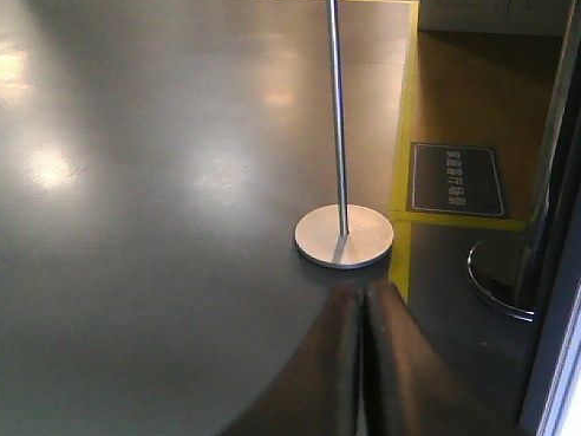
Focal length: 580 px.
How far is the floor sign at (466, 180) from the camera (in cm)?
186.7
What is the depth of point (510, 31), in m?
3.281
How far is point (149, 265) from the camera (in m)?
1.520
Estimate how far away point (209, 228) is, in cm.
165.9
